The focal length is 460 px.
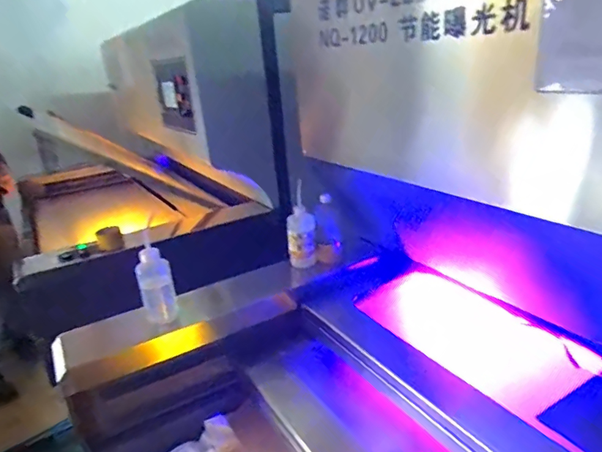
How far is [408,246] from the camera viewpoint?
52.00 inches

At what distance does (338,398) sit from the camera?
1117 mm

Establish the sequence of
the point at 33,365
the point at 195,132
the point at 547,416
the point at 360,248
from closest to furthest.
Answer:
the point at 547,416
the point at 360,248
the point at 195,132
the point at 33,365

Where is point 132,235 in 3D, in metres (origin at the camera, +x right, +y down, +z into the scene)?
(-0.579, 0.033, 1.594)

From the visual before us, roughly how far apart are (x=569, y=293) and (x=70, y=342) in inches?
43.76

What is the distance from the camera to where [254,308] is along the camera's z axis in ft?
3.581

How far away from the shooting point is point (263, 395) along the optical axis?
3.621 ft

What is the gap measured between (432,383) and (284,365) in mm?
372

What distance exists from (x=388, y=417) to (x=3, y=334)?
1762 mm

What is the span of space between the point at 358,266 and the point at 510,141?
1822mm

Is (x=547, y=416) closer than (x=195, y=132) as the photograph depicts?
Yes

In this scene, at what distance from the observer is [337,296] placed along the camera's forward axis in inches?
47.94

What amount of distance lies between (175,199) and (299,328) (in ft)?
2.722

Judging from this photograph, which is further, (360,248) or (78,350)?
(360,248)

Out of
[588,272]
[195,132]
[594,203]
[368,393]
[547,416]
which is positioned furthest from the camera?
[594,203]

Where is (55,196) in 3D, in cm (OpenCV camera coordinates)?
(-132.3, -15.7, 250.1)

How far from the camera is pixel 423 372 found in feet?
3.816

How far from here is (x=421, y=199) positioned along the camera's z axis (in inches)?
49.48

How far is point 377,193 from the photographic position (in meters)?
1.268

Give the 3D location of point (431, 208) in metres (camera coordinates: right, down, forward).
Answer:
(0.352, -0.047, 1.257)

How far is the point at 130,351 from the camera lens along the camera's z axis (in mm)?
1009

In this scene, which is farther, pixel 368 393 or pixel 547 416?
pixel 368 393

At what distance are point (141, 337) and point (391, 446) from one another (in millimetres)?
637
